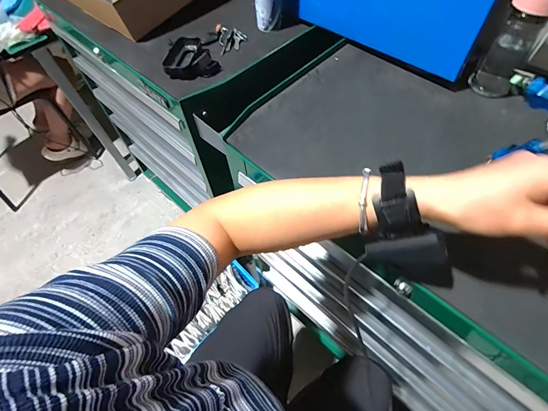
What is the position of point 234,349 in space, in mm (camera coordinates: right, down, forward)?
(-86, 314, 661)

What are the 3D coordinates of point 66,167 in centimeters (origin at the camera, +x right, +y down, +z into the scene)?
(-120.2, -21.7, 176.0)

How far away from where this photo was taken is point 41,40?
0.963 metres

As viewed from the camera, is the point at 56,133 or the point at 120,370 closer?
the point at 120,370

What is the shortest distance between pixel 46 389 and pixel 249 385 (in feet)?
0.582

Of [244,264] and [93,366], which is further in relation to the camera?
[244,264]

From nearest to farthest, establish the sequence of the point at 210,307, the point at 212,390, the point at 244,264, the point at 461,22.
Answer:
the point at 212,390, the point at 461,22, the point at 210,307, the point at 244,264

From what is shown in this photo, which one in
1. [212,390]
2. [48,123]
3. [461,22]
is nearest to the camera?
[212,390]

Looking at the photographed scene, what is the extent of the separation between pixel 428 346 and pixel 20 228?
1.913 meters

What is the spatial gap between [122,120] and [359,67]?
3.076 feet

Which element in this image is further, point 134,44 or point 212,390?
point 134,44

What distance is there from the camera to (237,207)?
309mm

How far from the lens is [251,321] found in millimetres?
697

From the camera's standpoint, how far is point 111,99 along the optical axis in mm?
1086

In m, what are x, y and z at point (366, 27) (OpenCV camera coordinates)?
(0.211, -0.405, 0.692)

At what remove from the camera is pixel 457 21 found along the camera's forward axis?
636 mm

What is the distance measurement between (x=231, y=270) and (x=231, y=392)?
0.801m

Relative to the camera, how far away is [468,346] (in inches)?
13.98

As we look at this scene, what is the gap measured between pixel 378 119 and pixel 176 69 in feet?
1.207

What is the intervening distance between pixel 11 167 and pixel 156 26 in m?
1.748

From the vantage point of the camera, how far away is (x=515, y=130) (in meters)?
0.453

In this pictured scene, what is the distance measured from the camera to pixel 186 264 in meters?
0.262

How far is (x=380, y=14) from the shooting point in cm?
68.4
